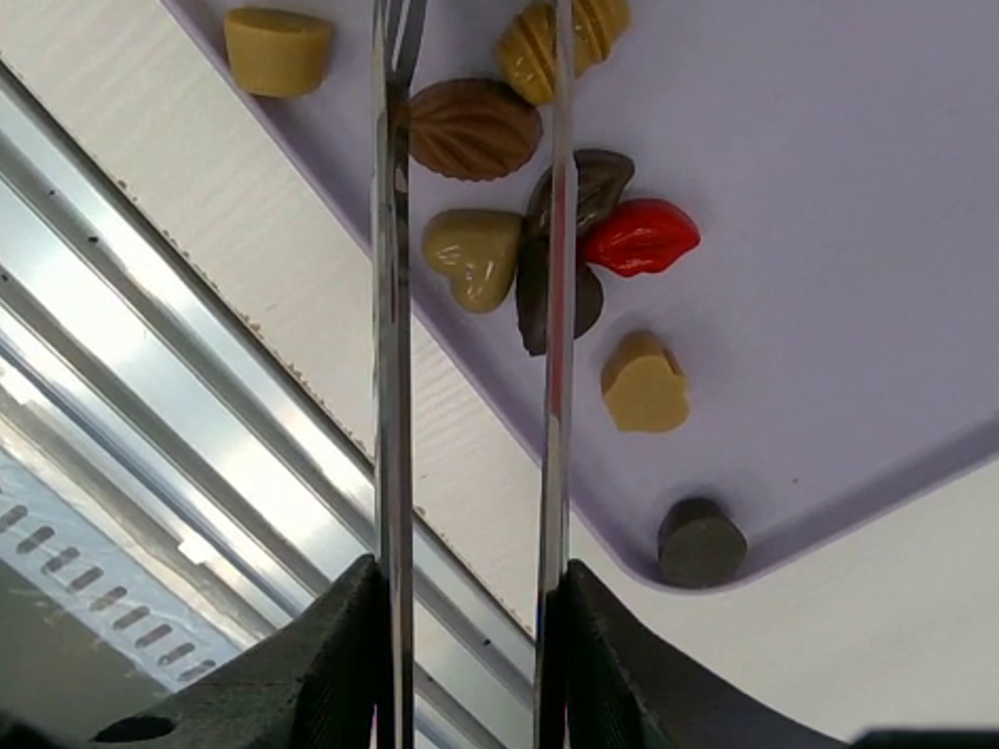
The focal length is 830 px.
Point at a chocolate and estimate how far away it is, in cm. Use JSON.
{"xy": [475, 134], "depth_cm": 20.1}
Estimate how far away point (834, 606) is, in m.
0.306
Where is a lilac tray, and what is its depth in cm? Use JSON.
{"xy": [909, 155], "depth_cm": 21.8}
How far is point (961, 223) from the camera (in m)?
0.227
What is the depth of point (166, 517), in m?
0.282
